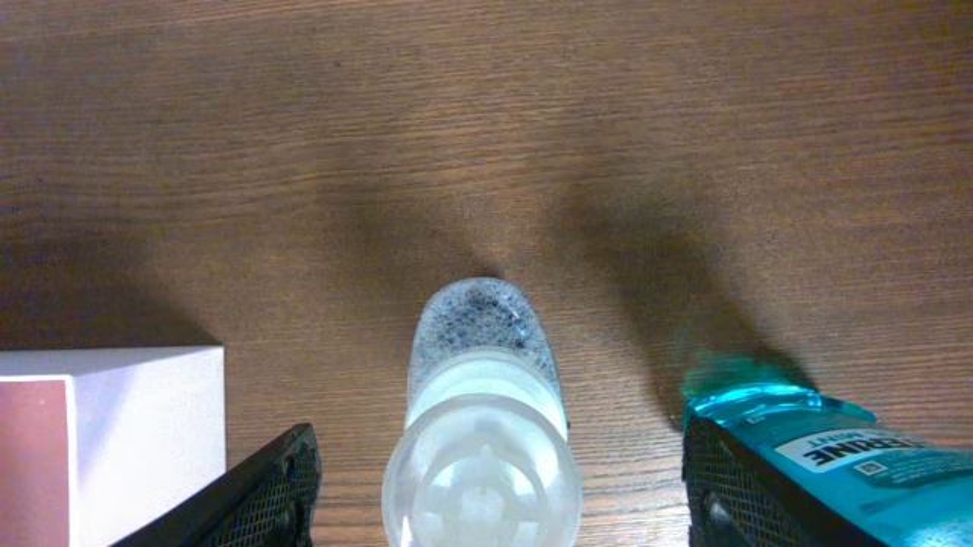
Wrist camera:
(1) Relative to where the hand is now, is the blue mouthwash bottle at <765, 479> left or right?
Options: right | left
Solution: right
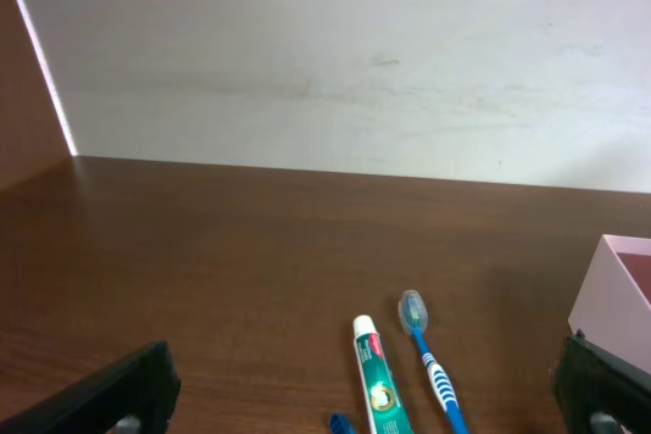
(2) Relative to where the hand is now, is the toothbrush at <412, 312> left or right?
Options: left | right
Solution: right
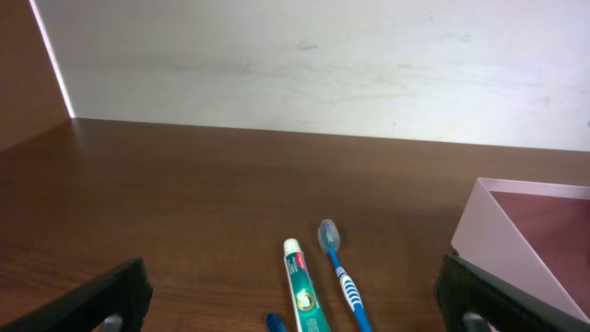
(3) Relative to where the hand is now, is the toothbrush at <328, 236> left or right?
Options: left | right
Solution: right
